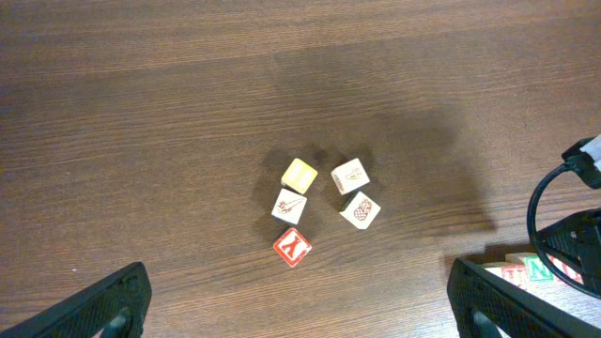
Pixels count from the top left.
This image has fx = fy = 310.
How wide must the gripper open to fit around the yellow-faced cube? Roughly is fine.
About 3 cm.
Estimate how far from the lens the yellow-faced cube is. Roughly is fine.
About 34 cm.
